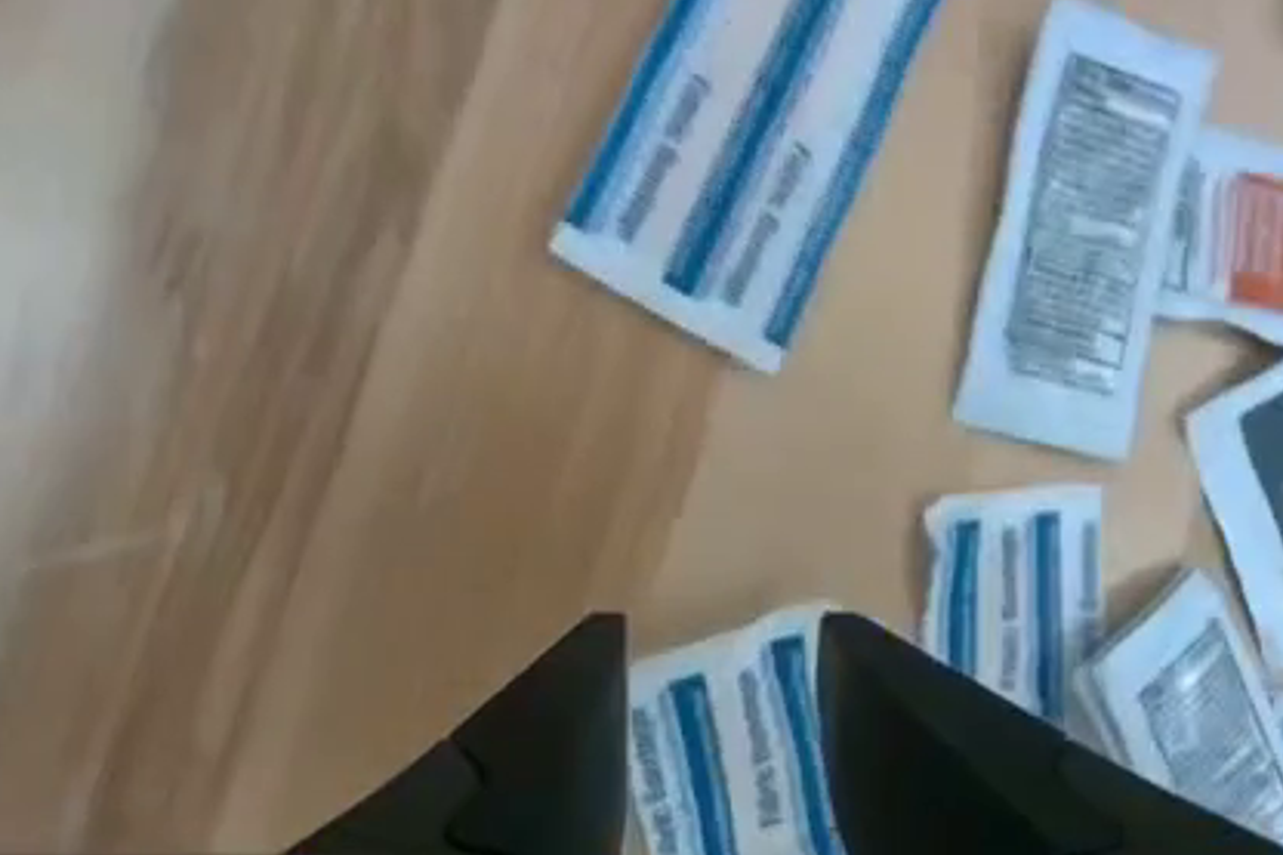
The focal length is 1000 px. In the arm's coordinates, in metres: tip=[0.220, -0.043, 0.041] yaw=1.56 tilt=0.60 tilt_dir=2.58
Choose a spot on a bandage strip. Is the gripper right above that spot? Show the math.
Bandage strip: at (732, 822)
Going straight down, the gripper lands at: (649, 662)
Error right in the picture ≈ 0.014 m
Error up in the picture ≈ -0.023 m
Picture right, in the arm's axes = (cos(yaw), sin(yaw)) = (cos(1.56), sin(1.56)) = (0.011, 1.000)
Picture up, in the arm's axes = (-sin(yaw), cos(yaw)) = (-1.000, 0.011)
Move = error right × picture right + error up × picture up = 0.014 × (0.011, 1.000) + (-0.023) × (-1.000, 0.011) = (0.023, 0.014) m
Goal = tip + move = (0.220, -0.043) + (0.023, 0.014) = (0.243, -0.029) m
Length of the move = √(0.023² + 0.014²) = 0.027 m
Lined up (within 0.02 m)? 0.027 ≥ 0.02, so no
